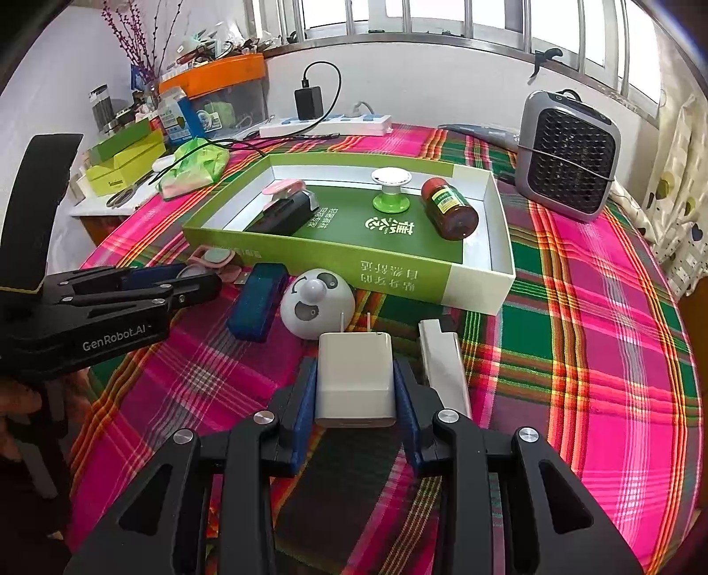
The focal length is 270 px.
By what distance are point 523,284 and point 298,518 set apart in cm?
20.1

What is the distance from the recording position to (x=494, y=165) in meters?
0.317

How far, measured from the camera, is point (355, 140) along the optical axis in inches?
15.34

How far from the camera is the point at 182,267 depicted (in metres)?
0.186

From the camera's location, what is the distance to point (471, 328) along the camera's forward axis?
151 millimetres

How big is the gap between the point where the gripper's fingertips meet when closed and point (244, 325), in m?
0.068

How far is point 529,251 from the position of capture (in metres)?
0.193

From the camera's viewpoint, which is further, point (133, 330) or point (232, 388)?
point (232, 388)

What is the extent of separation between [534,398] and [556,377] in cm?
2.3

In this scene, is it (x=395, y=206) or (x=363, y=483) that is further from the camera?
(x=395, y=206)

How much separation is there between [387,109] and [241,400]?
685 mm

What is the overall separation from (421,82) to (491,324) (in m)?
0.613

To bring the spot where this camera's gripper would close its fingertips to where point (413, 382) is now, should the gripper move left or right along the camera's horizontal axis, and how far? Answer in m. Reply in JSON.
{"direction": "right", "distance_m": 0.022}

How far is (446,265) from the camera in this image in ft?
0.451

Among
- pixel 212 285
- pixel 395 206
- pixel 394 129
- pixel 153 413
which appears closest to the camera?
pixel 153 413

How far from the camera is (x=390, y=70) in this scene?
473 millimetres

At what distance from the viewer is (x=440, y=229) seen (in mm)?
199

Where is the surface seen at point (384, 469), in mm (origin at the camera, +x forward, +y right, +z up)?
(106, 15, -78)

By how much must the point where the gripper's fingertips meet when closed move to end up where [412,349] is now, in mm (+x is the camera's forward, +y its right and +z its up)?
(17, 32, 8)

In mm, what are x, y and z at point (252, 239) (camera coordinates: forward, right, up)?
(170, -66, 38)

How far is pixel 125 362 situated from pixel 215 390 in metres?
0.092

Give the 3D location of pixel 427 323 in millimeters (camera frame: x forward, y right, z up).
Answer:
(143, 41, -14)

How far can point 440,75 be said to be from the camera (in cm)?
44.3

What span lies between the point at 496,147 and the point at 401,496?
50.6 centimetres

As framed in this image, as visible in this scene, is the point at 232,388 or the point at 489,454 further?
the point at 232,388

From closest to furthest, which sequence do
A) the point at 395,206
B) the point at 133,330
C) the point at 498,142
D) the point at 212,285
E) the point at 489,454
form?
the point at 489,454, the point at 133,330, the point at 212,285, the point at 395,206, the point at 498,142

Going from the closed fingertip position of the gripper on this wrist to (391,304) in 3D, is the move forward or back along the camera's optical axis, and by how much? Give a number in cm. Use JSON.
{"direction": "forward", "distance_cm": 3.7}
